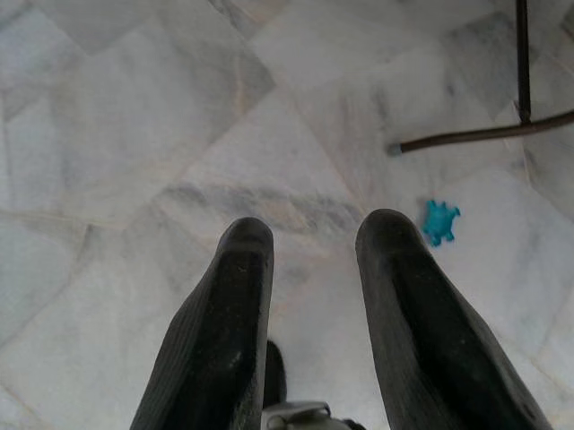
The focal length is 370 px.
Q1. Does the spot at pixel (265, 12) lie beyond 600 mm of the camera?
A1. Yes

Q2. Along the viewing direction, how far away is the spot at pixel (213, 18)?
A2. 818 mm

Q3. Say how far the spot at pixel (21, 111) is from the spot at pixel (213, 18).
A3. 451 mm

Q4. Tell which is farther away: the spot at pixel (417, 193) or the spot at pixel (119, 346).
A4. The spot at pixel (417, 193)

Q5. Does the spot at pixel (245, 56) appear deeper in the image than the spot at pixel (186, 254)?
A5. Yes

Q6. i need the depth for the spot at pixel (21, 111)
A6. 722 mm

